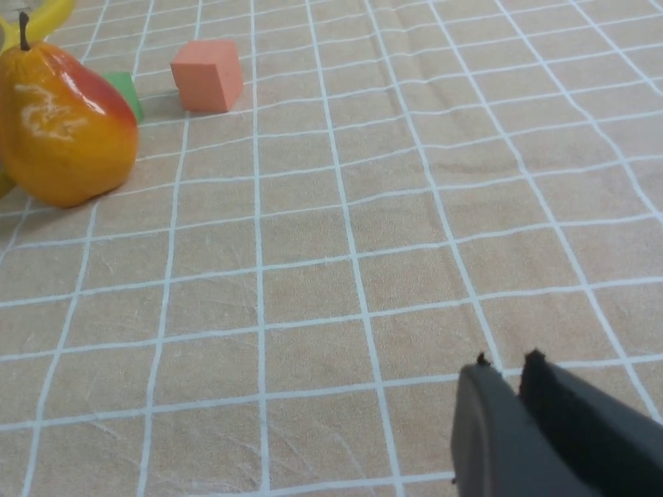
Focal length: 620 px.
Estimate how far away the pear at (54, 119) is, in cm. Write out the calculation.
Physical size ≈ 7.8 cm
Edges: (9, 175), (94, 71)
Size in pixels = √((94 − 9)² + (175 − 71)²) = 134 px
Depth = focal length × physical size / size in pixels = 620 × 7.8 / 134 = 36.1 cm
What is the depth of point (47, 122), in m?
0.346
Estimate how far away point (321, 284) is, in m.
0.306
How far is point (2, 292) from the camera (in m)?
0.342
